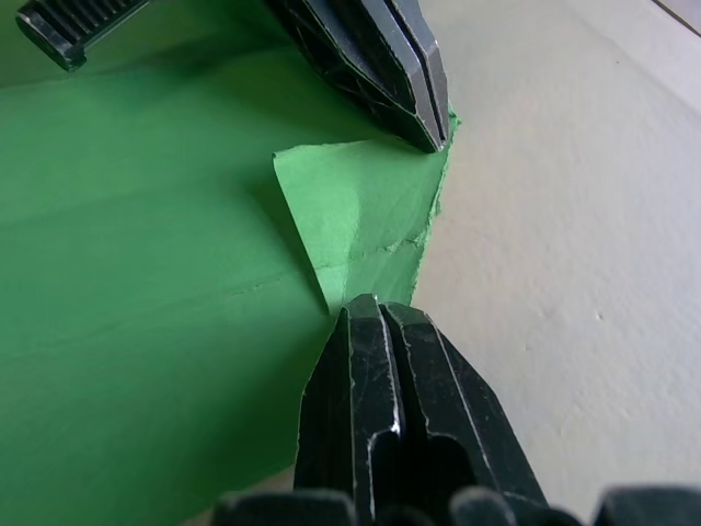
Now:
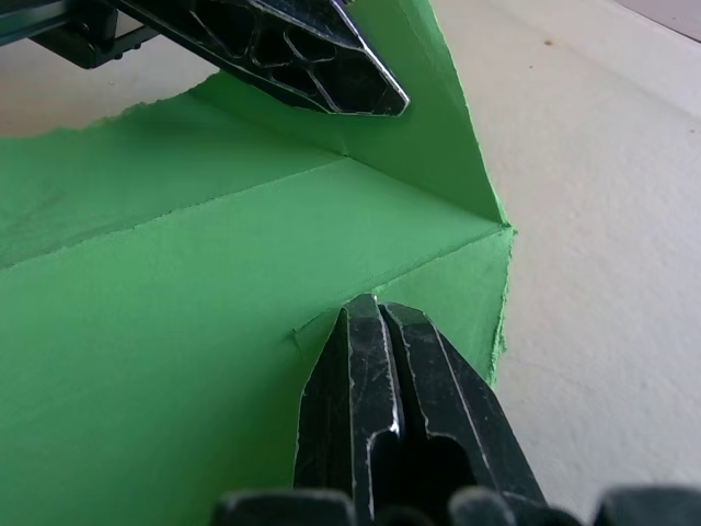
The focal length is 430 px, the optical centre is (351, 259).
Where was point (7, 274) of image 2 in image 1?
out of view
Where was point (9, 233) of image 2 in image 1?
out of view
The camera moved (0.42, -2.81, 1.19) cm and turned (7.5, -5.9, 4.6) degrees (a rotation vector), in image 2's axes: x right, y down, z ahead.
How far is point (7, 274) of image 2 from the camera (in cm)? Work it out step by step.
In image 1: out of view, so can't triangulate
Estimated depth: about 10.1 cm
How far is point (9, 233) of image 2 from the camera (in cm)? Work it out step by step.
In image 1: out of view, so can't triangulate
Estimated depth: about 10.6 cm
